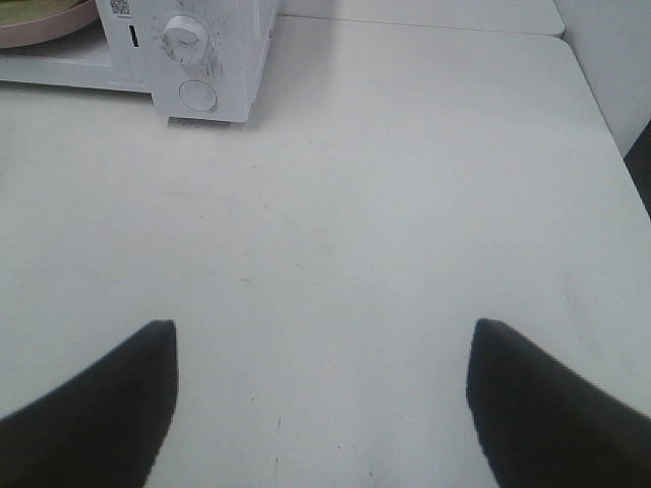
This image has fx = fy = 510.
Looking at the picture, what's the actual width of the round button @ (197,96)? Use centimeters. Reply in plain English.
Width-wise, the round button @ (197,96) comes in at 3.5cm.
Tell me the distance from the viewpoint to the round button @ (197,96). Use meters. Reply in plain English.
Seen from the camera, the round button @ (197,96) lies at a depth of 0.494m.
